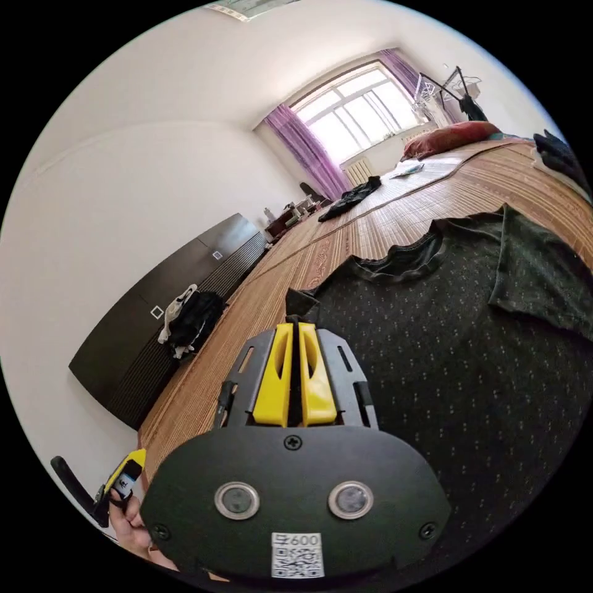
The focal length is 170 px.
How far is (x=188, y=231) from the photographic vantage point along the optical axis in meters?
1.46

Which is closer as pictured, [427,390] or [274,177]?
[427,390]

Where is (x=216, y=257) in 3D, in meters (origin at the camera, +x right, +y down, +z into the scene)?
(-0.811, -0.466, 1.612)

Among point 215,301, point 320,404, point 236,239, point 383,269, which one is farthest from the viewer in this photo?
point 236,239

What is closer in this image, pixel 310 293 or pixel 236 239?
pixel 310 293

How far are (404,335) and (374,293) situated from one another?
0.382ft

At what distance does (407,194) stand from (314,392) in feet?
2.54

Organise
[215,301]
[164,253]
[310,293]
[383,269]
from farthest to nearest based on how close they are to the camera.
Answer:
[164,253]
[215,301]
[310,293]
[383,269]

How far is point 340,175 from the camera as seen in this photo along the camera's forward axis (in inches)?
124.98

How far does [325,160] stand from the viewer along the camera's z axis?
9.887 feet

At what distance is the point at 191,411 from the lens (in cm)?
43.2

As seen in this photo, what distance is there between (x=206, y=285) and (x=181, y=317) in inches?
28.97

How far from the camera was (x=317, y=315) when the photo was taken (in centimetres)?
37.4

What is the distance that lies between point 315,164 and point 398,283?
13.701ft

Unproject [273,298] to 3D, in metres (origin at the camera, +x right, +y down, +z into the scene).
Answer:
(-0.084, -0.020, 0.640)

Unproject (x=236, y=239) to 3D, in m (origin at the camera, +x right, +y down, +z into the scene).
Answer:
(-0.693, -0.743, 1.865)

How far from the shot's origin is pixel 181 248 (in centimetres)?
137.2

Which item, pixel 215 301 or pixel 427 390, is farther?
pixel 215 301

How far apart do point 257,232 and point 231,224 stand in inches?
15.21

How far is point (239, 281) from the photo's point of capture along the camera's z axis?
1.75 meters

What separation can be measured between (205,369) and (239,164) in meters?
3.18

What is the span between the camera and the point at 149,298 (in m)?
1.06

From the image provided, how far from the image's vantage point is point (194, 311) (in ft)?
2.77
